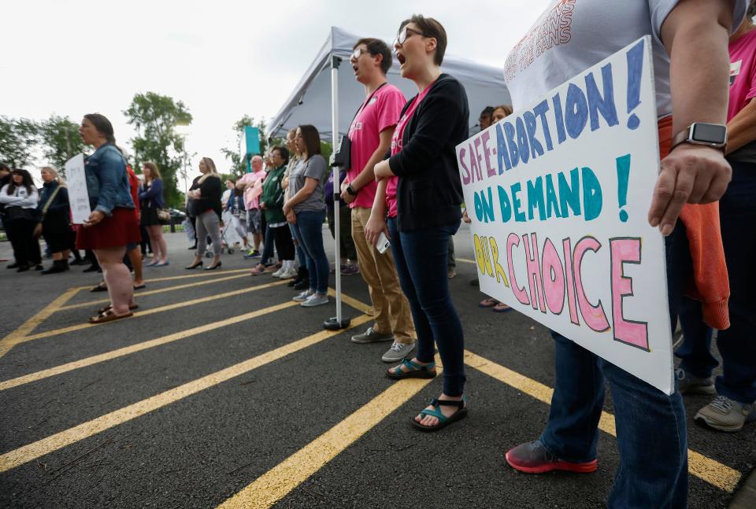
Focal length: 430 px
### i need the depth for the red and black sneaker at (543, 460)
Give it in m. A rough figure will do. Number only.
1.18

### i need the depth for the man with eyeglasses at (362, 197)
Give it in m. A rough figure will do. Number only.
1.99

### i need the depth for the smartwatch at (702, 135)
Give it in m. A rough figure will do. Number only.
0.67

